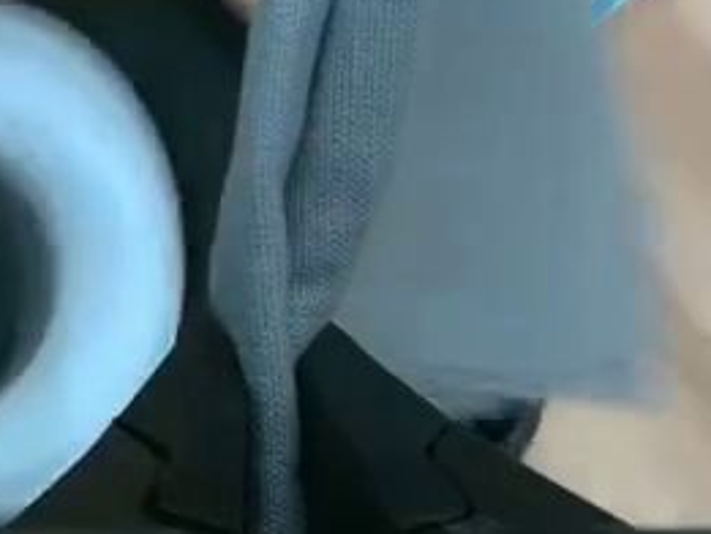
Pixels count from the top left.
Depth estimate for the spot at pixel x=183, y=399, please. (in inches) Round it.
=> Approx. 3 in
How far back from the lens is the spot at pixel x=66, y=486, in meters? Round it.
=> Approx. 0.06 m
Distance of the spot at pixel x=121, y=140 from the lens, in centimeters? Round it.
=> Approx. 42 cm
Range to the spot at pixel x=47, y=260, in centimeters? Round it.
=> Approx. 44 cm
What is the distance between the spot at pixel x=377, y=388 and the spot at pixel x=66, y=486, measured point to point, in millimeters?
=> Approx. 31 mm
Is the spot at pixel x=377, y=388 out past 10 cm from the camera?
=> No
